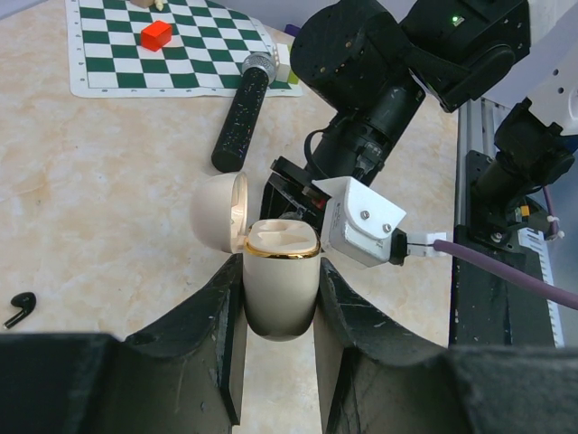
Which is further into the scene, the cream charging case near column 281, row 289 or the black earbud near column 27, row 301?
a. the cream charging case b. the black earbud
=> b
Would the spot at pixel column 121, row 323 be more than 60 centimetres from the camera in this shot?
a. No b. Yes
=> a
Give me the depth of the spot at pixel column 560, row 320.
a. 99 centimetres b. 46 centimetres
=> b
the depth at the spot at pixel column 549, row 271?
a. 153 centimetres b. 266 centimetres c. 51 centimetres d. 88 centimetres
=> c
